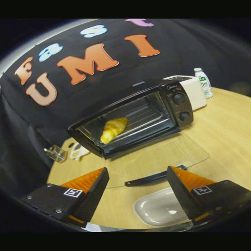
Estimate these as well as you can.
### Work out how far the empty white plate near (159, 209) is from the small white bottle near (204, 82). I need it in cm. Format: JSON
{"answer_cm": 55.3}

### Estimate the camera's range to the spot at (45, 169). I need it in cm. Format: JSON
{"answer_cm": 75.7}

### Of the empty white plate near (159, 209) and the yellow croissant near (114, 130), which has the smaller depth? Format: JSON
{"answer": "empty white plate"}

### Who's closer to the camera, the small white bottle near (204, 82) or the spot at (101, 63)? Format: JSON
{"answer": "small white bottle near (204, 82)"}

